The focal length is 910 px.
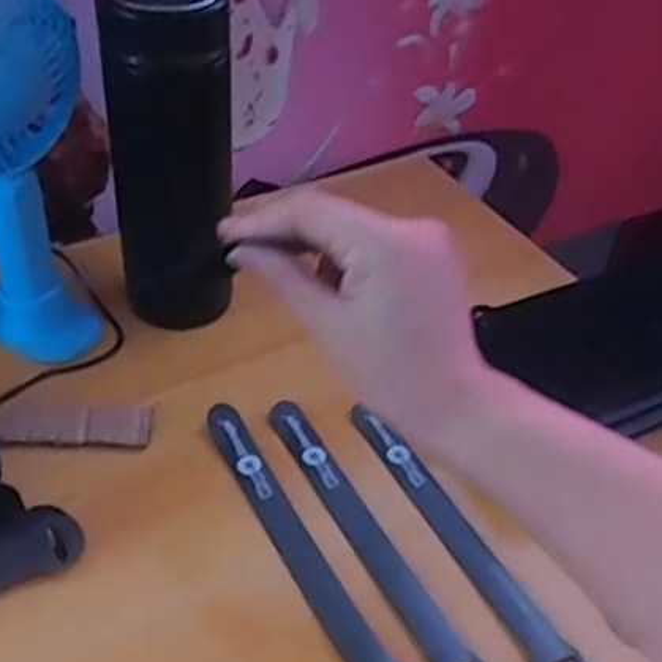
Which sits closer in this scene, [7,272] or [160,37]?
[160,37]

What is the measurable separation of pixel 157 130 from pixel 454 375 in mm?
263

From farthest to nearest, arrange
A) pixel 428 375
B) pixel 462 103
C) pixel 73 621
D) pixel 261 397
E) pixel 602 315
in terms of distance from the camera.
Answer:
1. pixel 462 103
2. pixel 602 315
3. pixel 261 397
4. pixel 73 621
5. pixel 428 375

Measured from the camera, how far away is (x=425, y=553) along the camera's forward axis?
0.48 meters

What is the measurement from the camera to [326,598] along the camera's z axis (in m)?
0.45

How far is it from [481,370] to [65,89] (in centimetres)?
32.4

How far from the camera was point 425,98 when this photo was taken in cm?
84.5

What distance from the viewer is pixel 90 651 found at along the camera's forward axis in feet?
1.39

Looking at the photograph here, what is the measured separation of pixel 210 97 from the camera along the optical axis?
1.762 ft

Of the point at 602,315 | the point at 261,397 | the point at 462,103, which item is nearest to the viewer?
the point at 261,397

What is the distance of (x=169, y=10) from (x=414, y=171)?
36.0 centimetres

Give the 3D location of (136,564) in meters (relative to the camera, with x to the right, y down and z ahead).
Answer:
(-0.099, 0.119, 0.462)

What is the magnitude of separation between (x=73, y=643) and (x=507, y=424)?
227 mm

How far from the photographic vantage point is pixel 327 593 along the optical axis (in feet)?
1.49

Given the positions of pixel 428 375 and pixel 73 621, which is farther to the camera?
pixel 73 621

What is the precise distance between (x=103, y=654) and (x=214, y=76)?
32.0cm

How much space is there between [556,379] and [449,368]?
39.4 cm

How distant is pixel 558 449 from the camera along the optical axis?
0.36 m

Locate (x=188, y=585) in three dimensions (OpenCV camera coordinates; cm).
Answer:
(-7.2, 12.9, 46.0)

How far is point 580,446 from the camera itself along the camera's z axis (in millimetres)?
361

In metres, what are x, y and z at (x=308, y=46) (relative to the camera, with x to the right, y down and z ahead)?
(-0.018, -0.234, 0.748)

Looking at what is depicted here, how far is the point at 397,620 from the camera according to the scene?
0.44 metres
